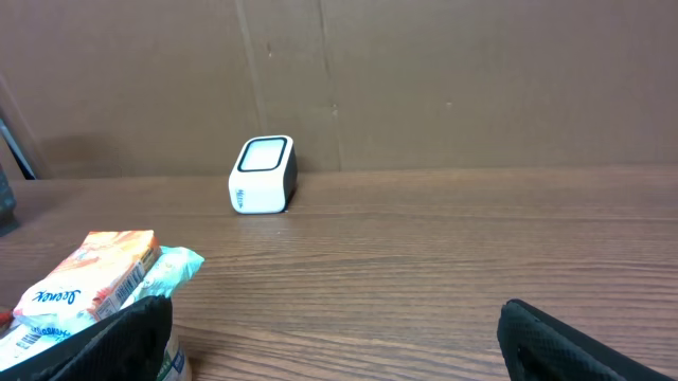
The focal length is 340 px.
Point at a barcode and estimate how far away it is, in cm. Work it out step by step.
Pixel: (135, 278)
Opposite edges: (118, 299), (140, 270)
Size in pixels = √((140 − 118)² + (299 − 270)²) = 36 px
Actual size ≈ 2.3 cm
Depth = focal length × actual size ÷ size in pixels = 340 × 2.3 ÷ 36 = 21.7 cm
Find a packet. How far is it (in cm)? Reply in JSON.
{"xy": [78, 295], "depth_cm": 20.6}
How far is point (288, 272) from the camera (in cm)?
40.3
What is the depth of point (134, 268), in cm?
23.5
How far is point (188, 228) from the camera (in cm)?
53.1
